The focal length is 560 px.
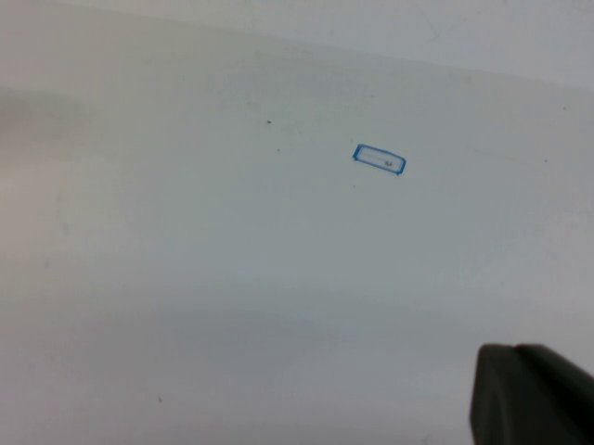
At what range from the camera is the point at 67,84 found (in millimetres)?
407

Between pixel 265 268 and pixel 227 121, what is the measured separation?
14.2cm

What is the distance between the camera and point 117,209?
0.328 meters

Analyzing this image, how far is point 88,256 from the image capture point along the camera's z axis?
0.986 feet

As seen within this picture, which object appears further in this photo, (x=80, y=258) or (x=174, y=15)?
(x=174, y=15)

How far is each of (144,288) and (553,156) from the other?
0.353m

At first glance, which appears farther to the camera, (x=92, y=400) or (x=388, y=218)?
(x=388, y=218)

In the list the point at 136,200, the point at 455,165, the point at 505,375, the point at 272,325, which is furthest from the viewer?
the point at 455,165

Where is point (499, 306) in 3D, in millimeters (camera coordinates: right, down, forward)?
(124, 46, 332)

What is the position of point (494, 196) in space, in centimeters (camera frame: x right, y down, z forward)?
(14.9, -2.4, 41.0)

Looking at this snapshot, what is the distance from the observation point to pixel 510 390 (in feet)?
0.304

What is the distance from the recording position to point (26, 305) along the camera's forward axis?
0.273 m

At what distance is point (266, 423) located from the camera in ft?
0.832

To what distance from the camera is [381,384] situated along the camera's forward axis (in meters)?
0.279

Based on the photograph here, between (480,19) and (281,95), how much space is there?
0.709 ft

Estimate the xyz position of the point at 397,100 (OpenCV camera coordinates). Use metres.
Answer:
(0.093, -0.111, 0.484)

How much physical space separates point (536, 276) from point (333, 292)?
13.8 centimetres

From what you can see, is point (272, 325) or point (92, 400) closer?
point (92, 400)

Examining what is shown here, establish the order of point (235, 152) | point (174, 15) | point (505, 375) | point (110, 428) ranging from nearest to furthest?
point (505, 375) < point (110, 428) < point (235, 152) < point (174, 15)

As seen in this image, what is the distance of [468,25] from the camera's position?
1.735 feet

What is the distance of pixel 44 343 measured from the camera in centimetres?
26.0

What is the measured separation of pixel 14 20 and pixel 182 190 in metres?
0.236

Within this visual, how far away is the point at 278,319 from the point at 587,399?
0.698ft
